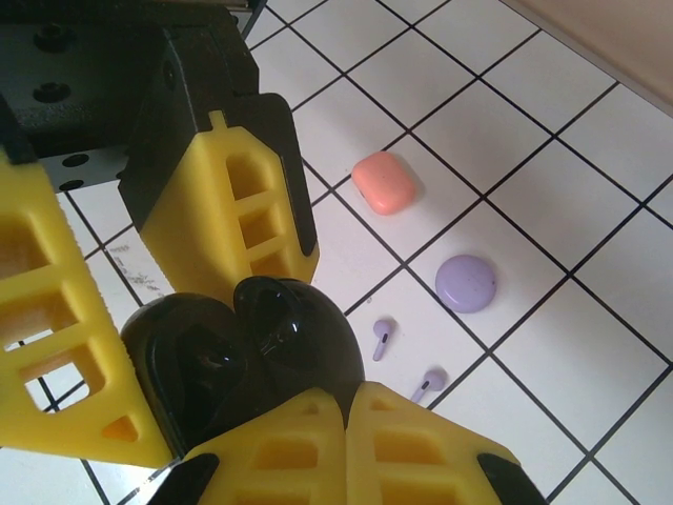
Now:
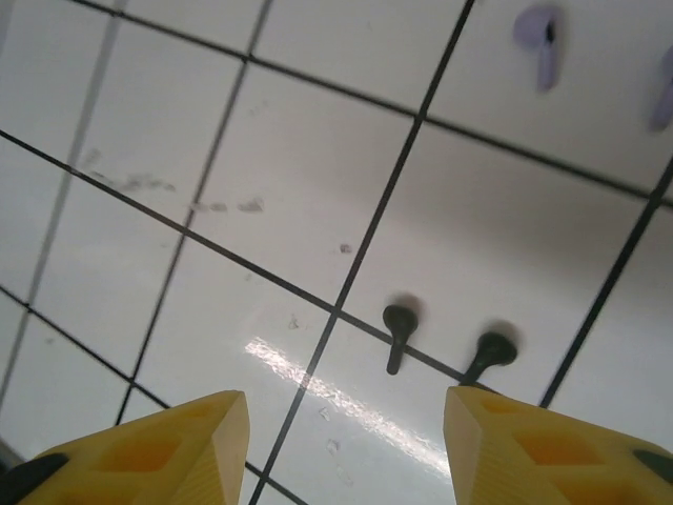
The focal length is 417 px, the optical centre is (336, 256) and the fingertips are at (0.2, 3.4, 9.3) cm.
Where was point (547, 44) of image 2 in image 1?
[382, 342]
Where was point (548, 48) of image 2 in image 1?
[382, 343]
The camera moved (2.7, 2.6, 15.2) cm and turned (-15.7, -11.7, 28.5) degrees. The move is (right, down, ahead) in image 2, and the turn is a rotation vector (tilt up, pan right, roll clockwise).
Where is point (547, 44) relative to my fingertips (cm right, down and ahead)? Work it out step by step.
Same point in image 1: (382, 342)
Lens distortion: small
With the camera's turn undone = (382, 342) rotated by (15.7, 11.7, -28.5) degrees = (477, 177)
Disparity in y = 177 - 44 = 133 px
Pixels from centre = 177 - 256 = -79 px
Depth = (focal length * move down - pixels from centre * move ahead) / disparity = (417 * 2.6 - (-79) * 15.2) / 133 = (1084.2 - (-1200.8)) / 133 = 2285 / 133 = 17.2 cm
Right of the camera ~ 8.9 cm
Down from the camera ~ -8.9 cm
Offset = (right, down, depth) - fingertips = (8.9, -8.9, 17.2) - (0.2, 3.4, 9.3) = (8.7, -12.3, 7.9) cm
Between the fingers? no
